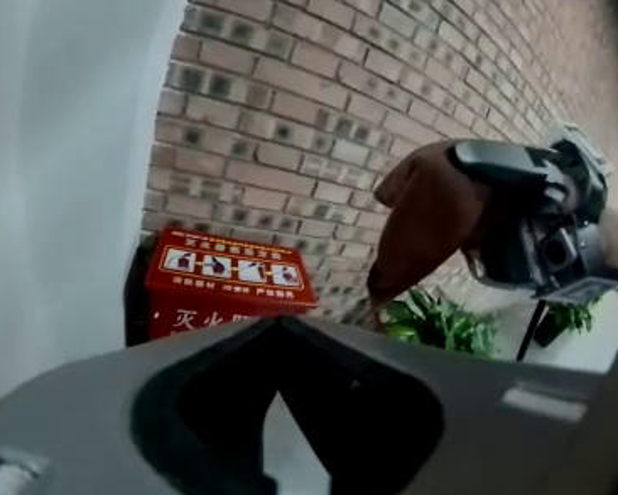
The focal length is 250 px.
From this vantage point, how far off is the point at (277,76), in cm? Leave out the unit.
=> 47.0
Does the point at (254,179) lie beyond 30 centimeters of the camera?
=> yep
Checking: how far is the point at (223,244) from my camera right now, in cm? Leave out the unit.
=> 60.8
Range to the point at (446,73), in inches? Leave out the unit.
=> 23.5
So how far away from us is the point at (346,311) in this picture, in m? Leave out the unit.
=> 1.096
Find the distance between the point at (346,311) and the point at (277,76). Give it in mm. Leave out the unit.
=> 924
